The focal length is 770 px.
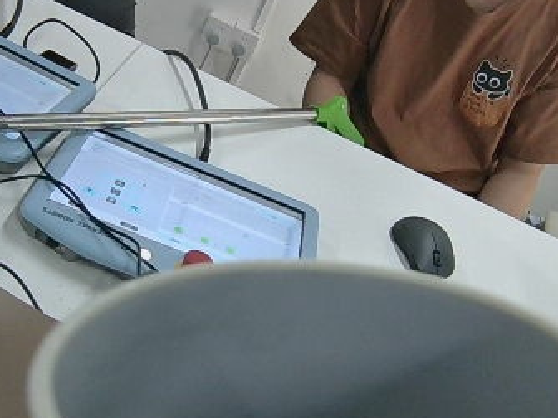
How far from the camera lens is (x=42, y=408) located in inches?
3.94

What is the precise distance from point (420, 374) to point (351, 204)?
0.88 m

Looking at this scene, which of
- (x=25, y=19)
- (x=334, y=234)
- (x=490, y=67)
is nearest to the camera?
(x=334, y=234)

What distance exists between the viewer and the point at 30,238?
0.71 metres

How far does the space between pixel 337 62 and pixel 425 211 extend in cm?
44.3

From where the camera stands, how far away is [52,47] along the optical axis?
3.325 feet

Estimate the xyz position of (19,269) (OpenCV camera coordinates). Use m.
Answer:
(-0.233, 0.054, 0.676)

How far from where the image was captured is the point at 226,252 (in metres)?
0.78

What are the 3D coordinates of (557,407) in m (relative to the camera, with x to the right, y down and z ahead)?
(0.044, 0.031, 0.125)

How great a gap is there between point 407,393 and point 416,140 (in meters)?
1.33

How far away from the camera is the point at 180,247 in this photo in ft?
2.47

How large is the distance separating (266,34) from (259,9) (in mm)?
81

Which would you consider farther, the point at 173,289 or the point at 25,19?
the point at 25,19

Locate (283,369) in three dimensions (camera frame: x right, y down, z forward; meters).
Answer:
(0.001, 0.031, 0.148)

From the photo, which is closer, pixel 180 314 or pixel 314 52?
pixel 180 314

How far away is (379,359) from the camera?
0.476 feet

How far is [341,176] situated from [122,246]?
0.44m

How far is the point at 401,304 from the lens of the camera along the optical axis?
14.1 cm

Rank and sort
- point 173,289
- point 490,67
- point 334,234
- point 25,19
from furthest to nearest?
point 490,67, point 25,19, point 334,234, point 173,289

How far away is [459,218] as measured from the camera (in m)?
1.12

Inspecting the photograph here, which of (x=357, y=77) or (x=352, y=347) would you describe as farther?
(x=357, y=77)

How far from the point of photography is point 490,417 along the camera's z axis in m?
0.14

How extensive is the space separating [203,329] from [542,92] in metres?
1.34
